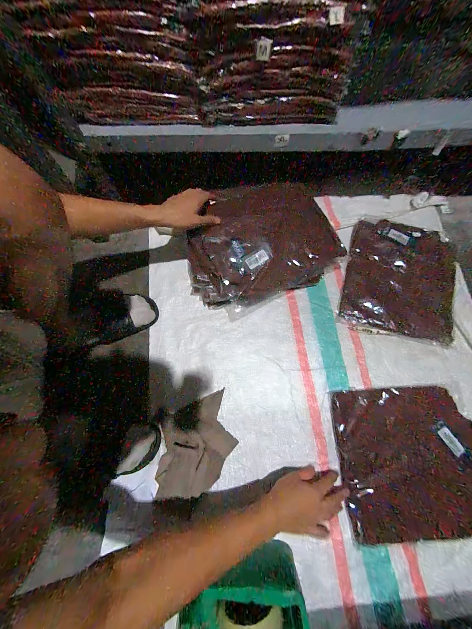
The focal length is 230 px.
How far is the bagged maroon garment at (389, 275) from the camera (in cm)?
58.1
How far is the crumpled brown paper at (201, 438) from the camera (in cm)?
45.9
